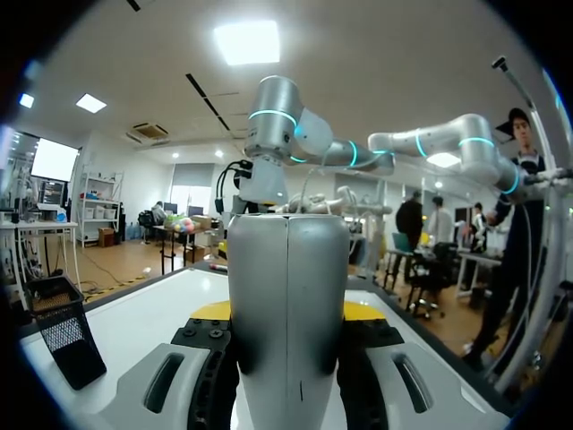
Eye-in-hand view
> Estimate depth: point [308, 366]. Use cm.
6.5 centimetres
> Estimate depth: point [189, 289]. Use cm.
39.6 centimetres
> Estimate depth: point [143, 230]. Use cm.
404.9 centimetres
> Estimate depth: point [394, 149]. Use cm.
56.8 centimetres
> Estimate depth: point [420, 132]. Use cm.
46.0 centimetres
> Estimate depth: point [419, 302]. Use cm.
164.8 centimetres
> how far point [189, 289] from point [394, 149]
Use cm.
76.8 centimetres
